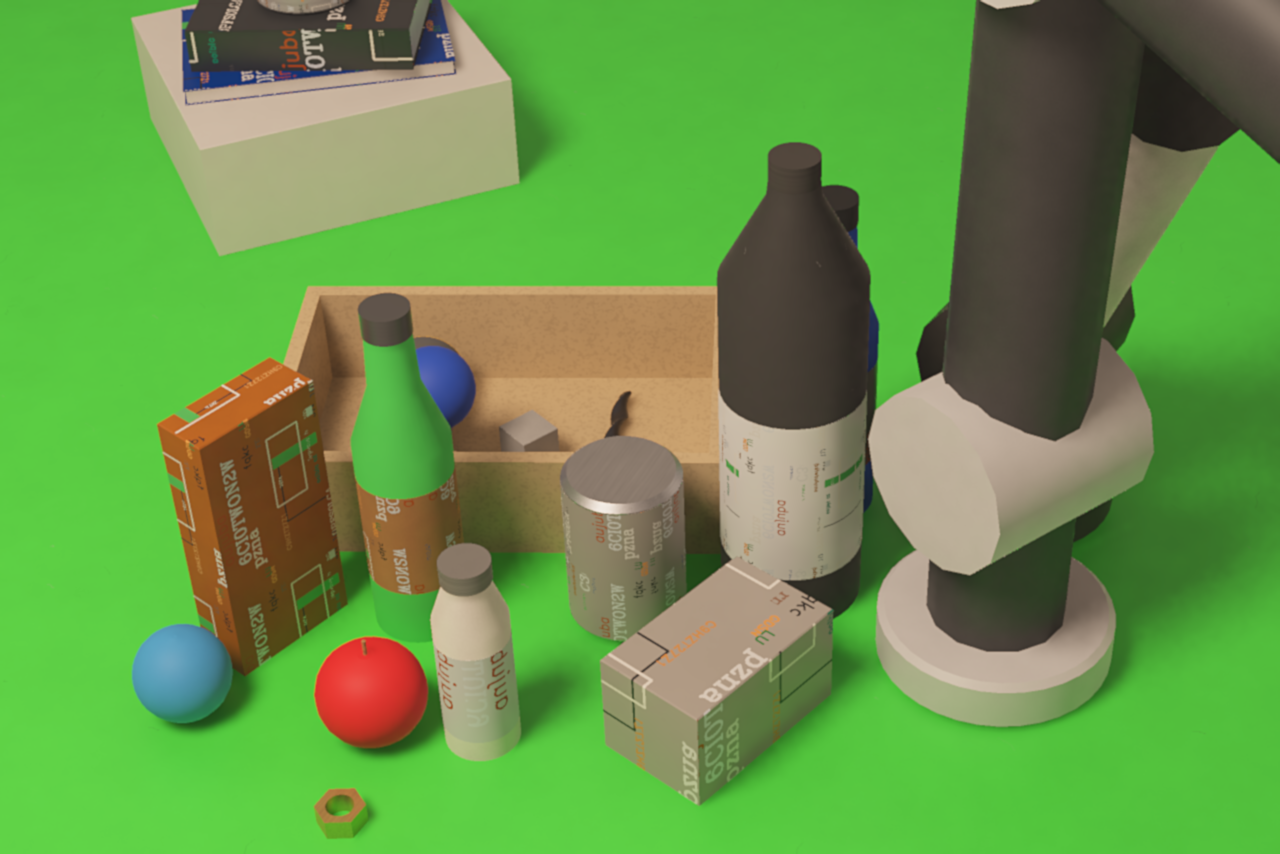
**Question:** Give me the range from the camera to the box near (330, 142).
(1) 2.92 m
(2) 1.68 m
**Answer:** (2) 1.68 m

**Question:** Check if point (446, 726) is closer to camera than the book near (305, 37).
(1) Yes
(2) No
**Answer:** (1) Yes

**Question:** I'd like the distance from the camera to the cube near (529, 434).
(1) 2.58 m
(2) 1.44 m
**Answer:** (2) 1.44 m

**Question:** So how much further back is point (668, 354) than the ball near (182, 673), then?
(1) 0.51 m
(2) 0.28 m
**Answer:** (2) 0.28 m

**Question:** How far does the camera sit from point (920, 447)?
(1) 1.18 m
(2) 3.85 m
(3) 0.66 m
(4) 2.13 m
**Answer:** (1) 1.18 m

**Question:** Tell me the distance between the camera and point (361, 124).
(1) 1.68 m
(2) 0.90 m
(3) 0.48 m
**Answer:** (1) 1.68 m

**Question:** how far away is point (591, 78) from the camera in this shot
(1) 3.00 m
(2) 1.91 m
(3) 4.71 m
**Answer:** (2) 1.91 m

